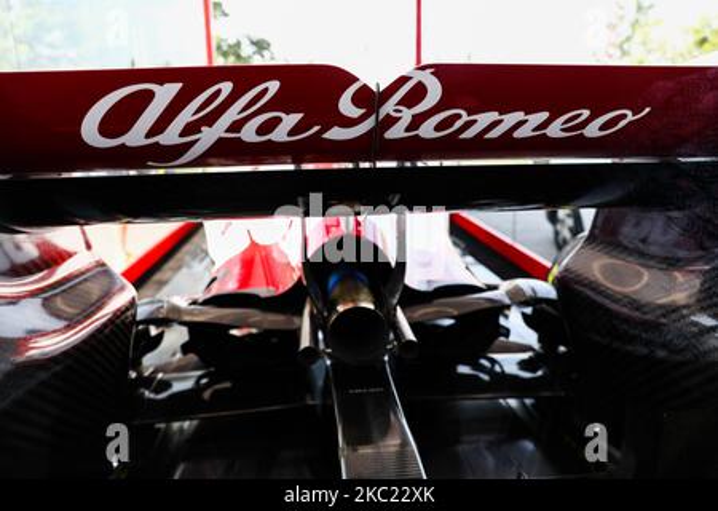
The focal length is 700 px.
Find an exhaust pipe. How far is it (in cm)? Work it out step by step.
Position in the image: (355, 320)
Edge pixels: (343, 270), (366, 363)
Apparent span = sqrt((366 - 343)^2 + (363 - 270)^2) = 96 px
True span ≈ 20.0 cm
Distance = focal length * true span / apparent span = 700 * 20.0 / 96 = 145.8 cm
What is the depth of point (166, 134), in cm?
115.7
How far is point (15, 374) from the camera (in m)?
1.33
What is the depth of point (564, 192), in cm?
134.5
